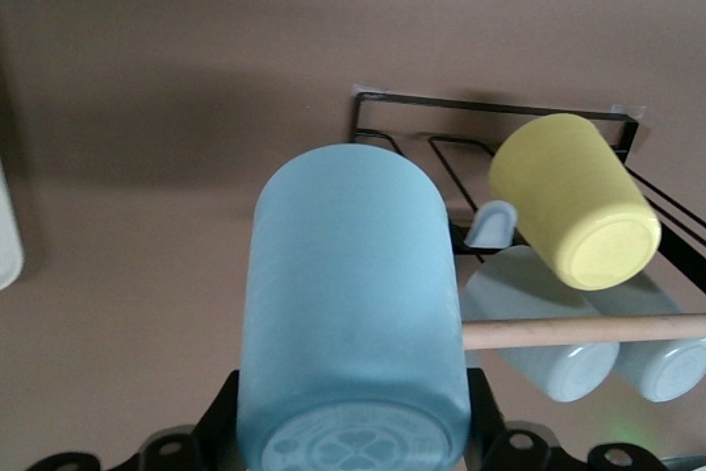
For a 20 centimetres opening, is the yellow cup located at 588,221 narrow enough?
Yep

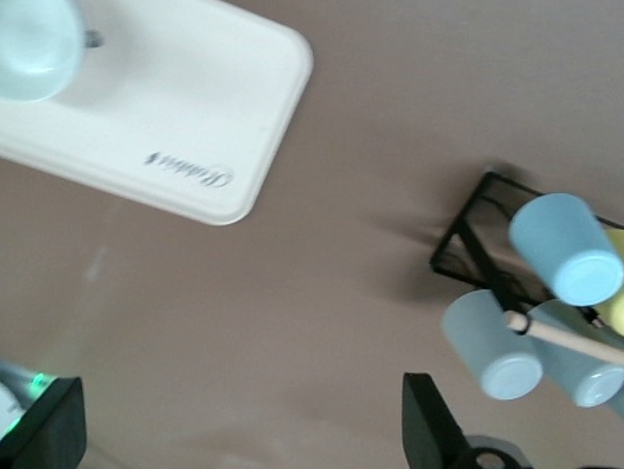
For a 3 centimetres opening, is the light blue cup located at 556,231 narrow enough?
Nope

